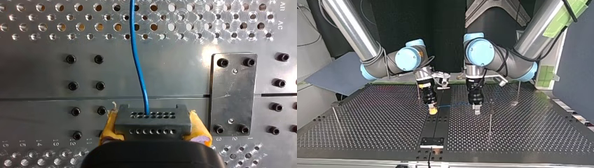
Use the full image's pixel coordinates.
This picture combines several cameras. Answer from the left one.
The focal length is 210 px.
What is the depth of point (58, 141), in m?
0.26
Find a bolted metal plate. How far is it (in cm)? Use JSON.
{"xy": [232, 94], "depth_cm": 24.9}
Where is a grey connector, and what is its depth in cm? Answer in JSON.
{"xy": [164, 119], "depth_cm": 11.5}
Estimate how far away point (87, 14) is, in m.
0.23
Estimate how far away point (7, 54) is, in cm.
23.2
